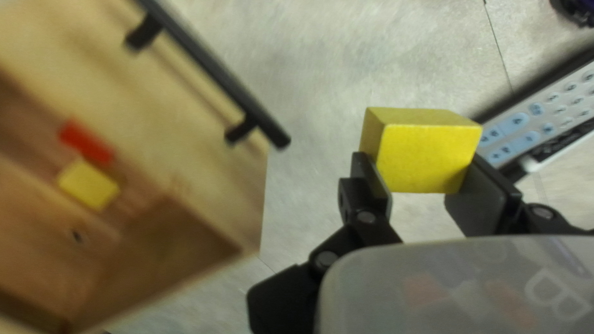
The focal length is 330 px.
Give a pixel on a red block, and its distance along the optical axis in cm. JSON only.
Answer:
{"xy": [87, 143], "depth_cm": 28.9}

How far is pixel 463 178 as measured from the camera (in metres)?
0.146

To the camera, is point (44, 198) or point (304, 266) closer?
point (304, 266)

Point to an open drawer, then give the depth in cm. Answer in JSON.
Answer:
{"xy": [204, 160], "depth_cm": 18.4}

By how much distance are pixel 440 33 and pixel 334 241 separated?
20.2 cm

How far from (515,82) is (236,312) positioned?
433 mm

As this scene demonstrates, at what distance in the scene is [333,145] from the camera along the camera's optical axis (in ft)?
0.997

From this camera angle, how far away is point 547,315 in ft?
0.211

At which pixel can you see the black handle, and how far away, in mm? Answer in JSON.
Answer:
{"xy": [216, 74], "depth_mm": 181}

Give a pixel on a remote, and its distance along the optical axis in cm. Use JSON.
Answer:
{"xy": [538, 114], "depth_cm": 25.5}

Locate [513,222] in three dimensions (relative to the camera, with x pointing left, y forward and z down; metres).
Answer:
(-0.078, 0.119, 0.019)

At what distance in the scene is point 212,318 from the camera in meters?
0.488

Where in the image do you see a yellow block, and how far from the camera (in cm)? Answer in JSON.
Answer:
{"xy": [421, 158], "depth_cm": 14.0}

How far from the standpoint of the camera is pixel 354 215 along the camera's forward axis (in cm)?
11.7

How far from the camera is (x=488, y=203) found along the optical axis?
128 millimetres

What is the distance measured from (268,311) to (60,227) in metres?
0.274

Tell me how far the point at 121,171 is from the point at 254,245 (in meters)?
0.189

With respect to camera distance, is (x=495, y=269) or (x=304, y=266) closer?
(x=495, y=269)

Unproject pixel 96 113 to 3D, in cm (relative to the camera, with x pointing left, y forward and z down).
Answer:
(8.5, 14.3, -2.4)

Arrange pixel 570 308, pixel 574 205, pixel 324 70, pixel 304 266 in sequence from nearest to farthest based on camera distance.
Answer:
pixel 570 308 < pixel 304 266 < pixel 324 70 < pixel 574 205

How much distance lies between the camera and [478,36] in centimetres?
24.3

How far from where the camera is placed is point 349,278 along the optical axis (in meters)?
0.075
